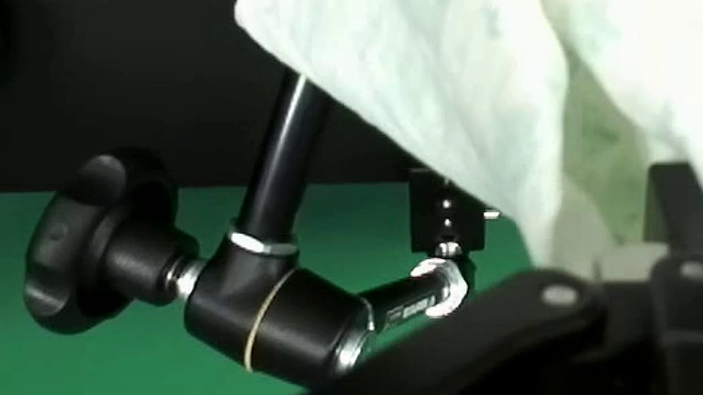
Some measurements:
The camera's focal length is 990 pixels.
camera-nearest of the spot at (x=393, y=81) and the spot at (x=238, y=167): spot at (x=393, y=81)
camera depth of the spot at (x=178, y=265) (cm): 40.1
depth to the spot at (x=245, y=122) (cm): 57.8
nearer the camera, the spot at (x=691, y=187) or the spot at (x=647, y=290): spot at (x=647, y=290)
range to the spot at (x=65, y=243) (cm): 36.8
